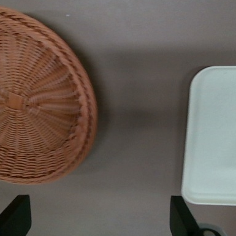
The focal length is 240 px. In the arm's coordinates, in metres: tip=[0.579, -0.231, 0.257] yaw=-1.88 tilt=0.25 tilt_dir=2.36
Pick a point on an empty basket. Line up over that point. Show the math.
Empty basket: pixel (8, 95)
Where the gripper would land: (129, 96)
Error right in the picture: about -0.206 m
Error up in the picture: about 0.001 m
Picture right, in the arm's axes = (cos(yaw), sin(yaw)) = (cos(-1.88), sin(-1.88)) = (-0.304, -0.953)
Picture up, in the arm's axes = (-sin(yaw), cos(yaw)) = (0.953, -0.304)
Move = error right * picture right + error up * picture up = -0.206 * (-0.304, -0.953) + 0.001 * (0.953, -0.304) = (0.064, 0.196) m
Goal = tip + move = (0.579, -0.231) + (0.064, 0.196) = (0.643, -0.035) m
Distance to move = sqrt(0.064^2 + 0.196^2) = 0.206 m
Lined up already (within 0.02 m)? 0.206 >= 0.02, so no
